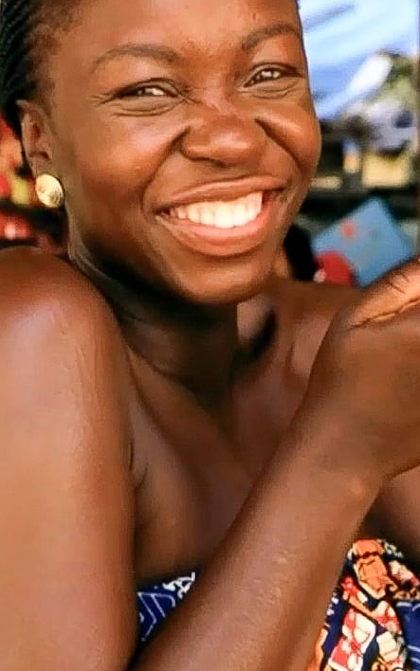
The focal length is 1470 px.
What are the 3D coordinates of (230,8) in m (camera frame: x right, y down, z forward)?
(0.02, -0.25, 1.17)

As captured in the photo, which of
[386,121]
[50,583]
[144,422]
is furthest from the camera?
[386,121]

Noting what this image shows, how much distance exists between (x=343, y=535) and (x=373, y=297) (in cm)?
19

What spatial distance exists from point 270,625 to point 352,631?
192mm

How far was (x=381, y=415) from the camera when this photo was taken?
44.0 inches

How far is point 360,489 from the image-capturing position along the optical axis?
3.64ft

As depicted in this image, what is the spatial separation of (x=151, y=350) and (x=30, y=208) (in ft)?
18.1

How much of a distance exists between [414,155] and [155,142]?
8973 millimetres

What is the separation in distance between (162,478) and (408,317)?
0.27 meters

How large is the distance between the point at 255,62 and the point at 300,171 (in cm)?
11

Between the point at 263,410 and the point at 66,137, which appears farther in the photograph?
the point at 263,410

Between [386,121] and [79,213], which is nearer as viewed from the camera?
[79,213]

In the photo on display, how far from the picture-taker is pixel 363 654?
1218mm

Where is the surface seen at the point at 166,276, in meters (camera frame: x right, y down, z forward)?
(-0.04, -0.05, 1.20)

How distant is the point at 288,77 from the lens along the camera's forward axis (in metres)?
1.21

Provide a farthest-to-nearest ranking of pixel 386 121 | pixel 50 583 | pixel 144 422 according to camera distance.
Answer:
1. pixel 386 121
2. pixel 144 422
3. pixel 50 583

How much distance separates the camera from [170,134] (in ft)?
3.78

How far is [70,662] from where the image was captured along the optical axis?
104 cm

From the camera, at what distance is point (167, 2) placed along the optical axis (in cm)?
115

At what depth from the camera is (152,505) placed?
1.26 meters

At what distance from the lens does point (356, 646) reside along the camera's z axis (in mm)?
1216

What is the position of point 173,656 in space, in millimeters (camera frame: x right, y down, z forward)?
(-27, 229, 1038)

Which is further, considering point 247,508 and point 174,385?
point 174,385
